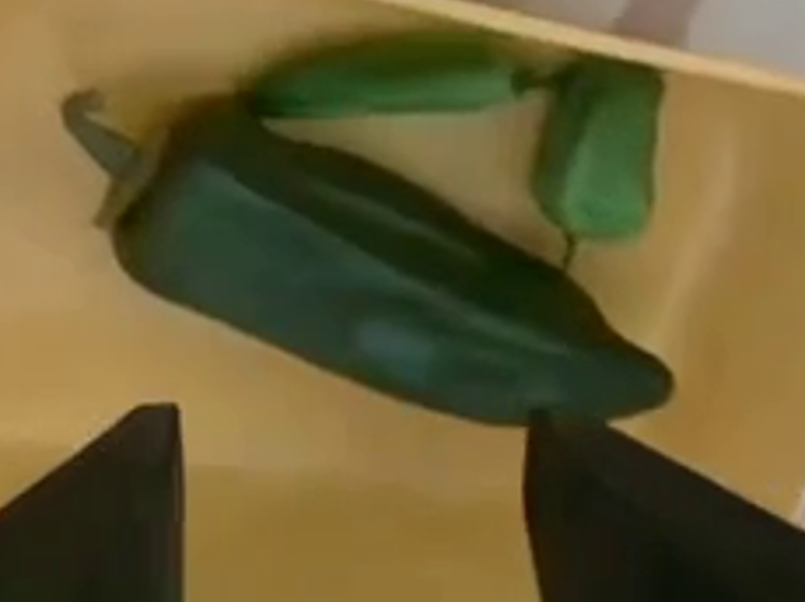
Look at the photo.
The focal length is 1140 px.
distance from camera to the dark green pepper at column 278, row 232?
Maybe 213 mm.
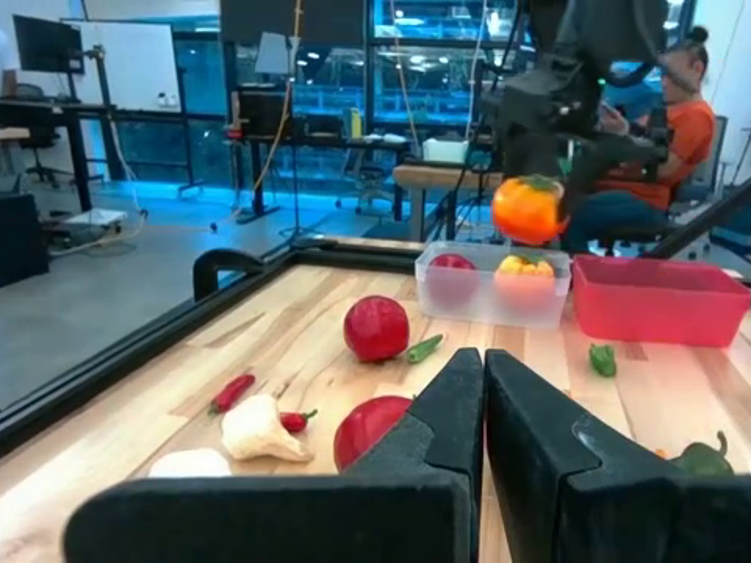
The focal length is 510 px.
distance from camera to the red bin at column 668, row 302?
Maybe 561 mm.
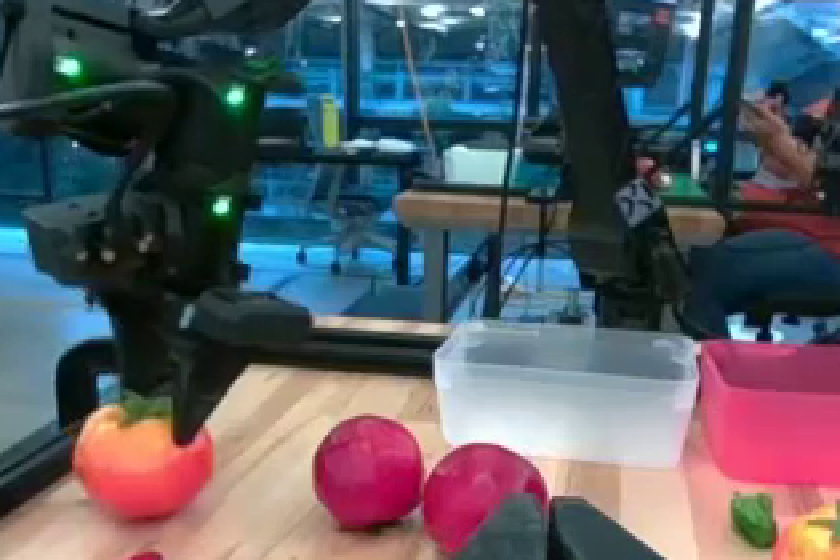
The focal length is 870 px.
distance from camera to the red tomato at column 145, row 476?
Maybe 486 mm.
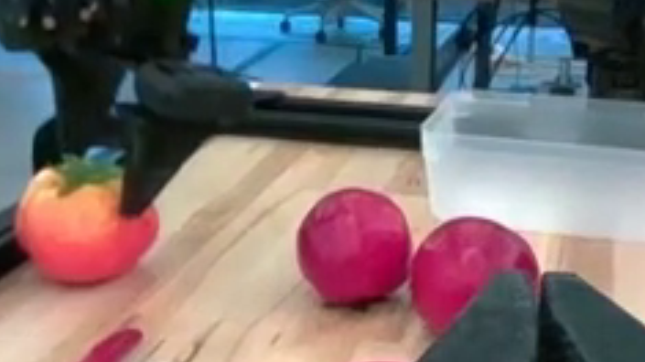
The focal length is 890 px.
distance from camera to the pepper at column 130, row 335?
Maybe 455 mm.
